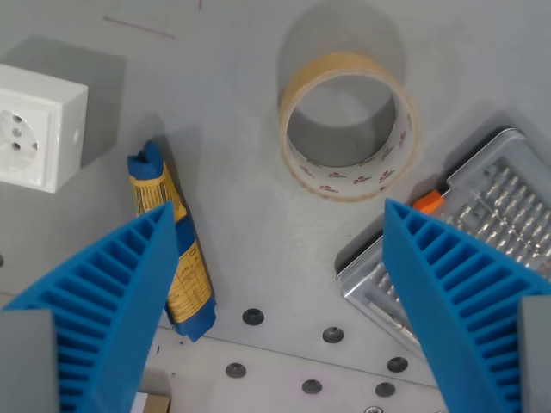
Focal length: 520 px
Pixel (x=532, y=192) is 18 millimeters above the table.
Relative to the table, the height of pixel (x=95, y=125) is 0 millimeters.
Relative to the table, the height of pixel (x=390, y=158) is 27 millimeters.
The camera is 347 millimeters above the table.
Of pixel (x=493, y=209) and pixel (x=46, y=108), pixel (x=46, y=108) is higher.
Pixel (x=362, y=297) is 22 millimeters above the table.
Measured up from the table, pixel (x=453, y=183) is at 16 millimeters.
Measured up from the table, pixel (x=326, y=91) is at 0 millimeters.
